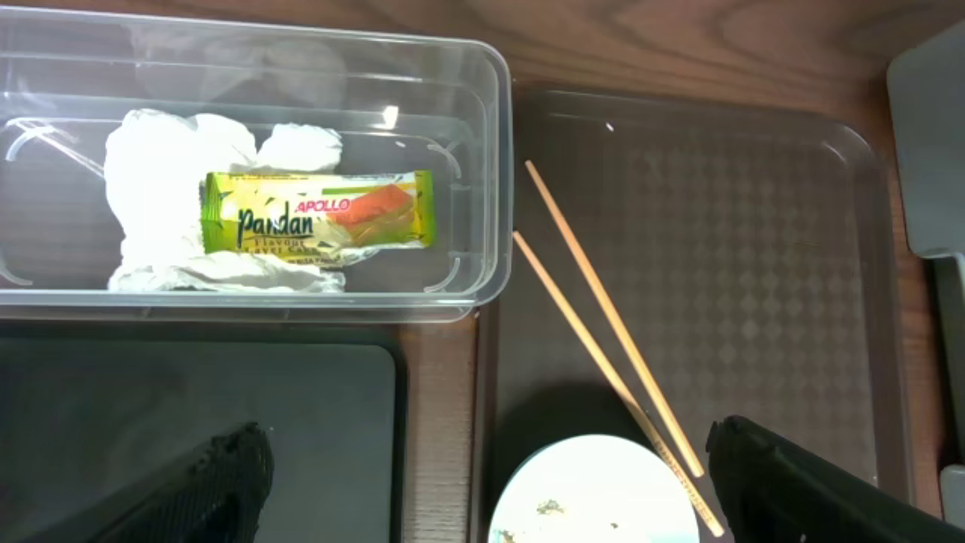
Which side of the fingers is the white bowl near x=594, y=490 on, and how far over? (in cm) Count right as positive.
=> +6.8
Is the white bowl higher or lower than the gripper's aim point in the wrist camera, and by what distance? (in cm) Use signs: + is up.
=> -18.3
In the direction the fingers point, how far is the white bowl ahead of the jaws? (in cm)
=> 14.2
